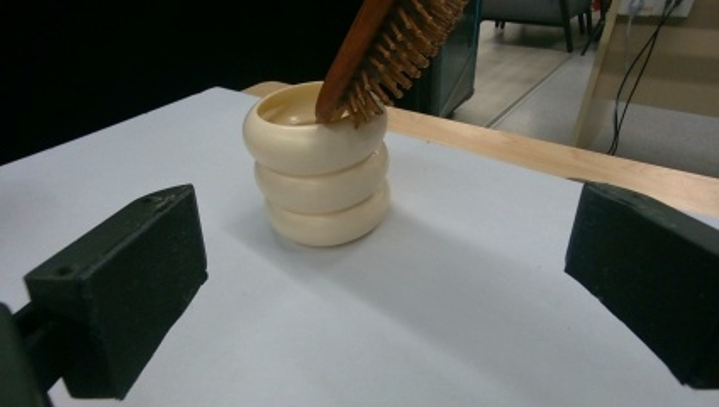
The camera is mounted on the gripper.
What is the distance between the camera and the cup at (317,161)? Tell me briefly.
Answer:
Somewhere near 23.3cm.
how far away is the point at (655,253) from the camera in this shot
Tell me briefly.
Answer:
Roughly 7.0cm from the viewpoint.
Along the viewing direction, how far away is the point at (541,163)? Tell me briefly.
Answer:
About 38.6cm from the camera.
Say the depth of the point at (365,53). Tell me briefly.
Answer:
19.2cm, roughly.
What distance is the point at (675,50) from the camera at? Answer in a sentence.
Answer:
I'd say 108.2cm.
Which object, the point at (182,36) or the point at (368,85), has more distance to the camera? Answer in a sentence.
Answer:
The point at (182,36) lies farther out.
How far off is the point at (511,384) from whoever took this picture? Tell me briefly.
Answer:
Depth: 19.0cm.
